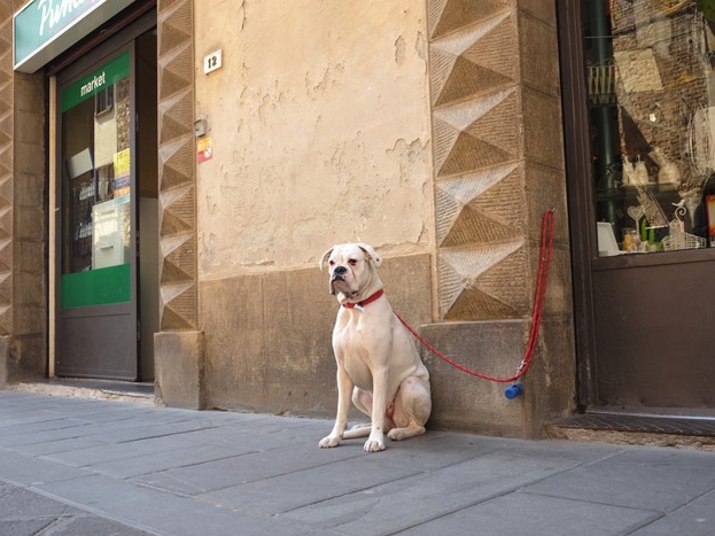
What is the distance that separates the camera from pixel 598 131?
447 centimetres

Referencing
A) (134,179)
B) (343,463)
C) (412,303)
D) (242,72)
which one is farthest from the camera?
(134,179)

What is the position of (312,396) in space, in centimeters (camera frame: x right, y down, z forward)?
(-34, 96, 529)

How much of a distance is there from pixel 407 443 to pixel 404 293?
1.07 m

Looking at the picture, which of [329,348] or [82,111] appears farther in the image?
[82,111]

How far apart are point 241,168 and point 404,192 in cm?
195

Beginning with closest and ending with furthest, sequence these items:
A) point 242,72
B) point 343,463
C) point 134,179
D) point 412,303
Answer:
point 343,463
point 412,303
point 242,72
point 134,179

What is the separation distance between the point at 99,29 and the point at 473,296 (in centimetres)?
668

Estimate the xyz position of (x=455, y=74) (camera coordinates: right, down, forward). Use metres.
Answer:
(0.61, -1.21, 4.37)

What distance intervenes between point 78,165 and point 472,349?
7.31 m

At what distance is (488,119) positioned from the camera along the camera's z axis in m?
4.23

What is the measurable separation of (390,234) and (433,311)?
0.65 m

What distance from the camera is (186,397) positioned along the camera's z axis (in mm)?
6346

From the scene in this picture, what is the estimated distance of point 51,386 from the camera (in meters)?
8.71

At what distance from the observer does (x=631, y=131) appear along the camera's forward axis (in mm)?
4417

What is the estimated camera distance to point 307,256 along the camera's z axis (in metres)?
5.50

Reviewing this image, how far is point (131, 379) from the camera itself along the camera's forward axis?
27.1ft

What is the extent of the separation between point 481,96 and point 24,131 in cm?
789

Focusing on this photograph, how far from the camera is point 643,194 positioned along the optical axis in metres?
4.35

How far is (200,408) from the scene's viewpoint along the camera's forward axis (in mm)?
6207

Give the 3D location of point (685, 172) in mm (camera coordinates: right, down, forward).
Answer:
(1976, -573, 4206)

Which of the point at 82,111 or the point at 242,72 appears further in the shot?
the point at 82,111

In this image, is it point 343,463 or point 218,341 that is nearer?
point 343,463
